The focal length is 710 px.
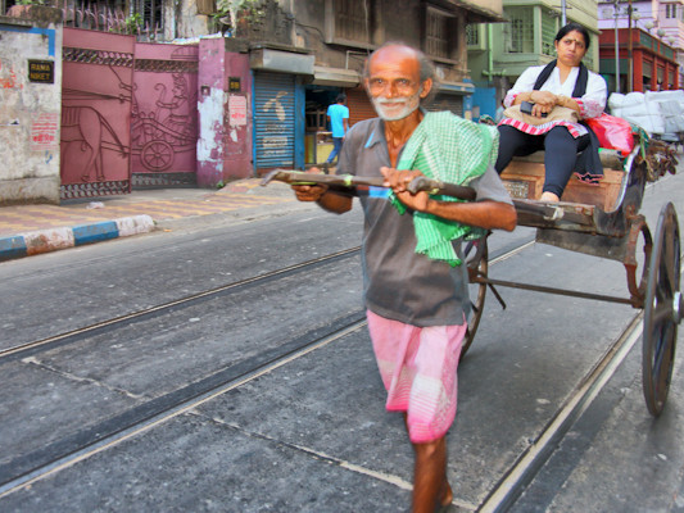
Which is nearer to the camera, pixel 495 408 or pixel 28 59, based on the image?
pixel 495 408

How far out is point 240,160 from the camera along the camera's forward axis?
1544cm

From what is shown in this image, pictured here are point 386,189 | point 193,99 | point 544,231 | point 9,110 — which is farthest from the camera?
point 193,99

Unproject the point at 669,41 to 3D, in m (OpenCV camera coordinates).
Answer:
(25.42, -16.70, 54.58)

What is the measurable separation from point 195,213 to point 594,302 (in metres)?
6.87

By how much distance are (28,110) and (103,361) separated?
7.53m

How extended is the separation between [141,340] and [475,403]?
2.29 meters

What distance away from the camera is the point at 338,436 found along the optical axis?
11.0ft

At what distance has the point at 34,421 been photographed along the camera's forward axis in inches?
139

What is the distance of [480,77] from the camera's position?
30255 mm

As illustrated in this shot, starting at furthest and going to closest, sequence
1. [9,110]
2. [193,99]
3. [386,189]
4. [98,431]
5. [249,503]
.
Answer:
1. [193,99]
2. [9,110]
3. [98,431]
4. [249,503]
5. [386,189]

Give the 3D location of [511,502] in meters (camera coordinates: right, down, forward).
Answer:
(0.67, 0.97, 2.79)

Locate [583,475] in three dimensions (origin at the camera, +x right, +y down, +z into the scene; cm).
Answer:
(103, 94, 302)

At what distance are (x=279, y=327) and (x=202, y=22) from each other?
13170 millimetres

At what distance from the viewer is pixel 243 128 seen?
15449 mm

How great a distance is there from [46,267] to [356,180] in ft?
19.8

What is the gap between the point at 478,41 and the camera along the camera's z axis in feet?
98.0

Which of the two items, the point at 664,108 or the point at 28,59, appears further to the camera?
the point at 664,108

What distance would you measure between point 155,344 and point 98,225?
4870 millimetres

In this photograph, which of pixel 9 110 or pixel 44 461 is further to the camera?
pixel 9 110

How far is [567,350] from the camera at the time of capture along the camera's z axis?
14.9 ft

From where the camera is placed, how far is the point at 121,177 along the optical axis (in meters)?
12.5

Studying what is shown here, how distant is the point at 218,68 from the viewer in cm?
1482
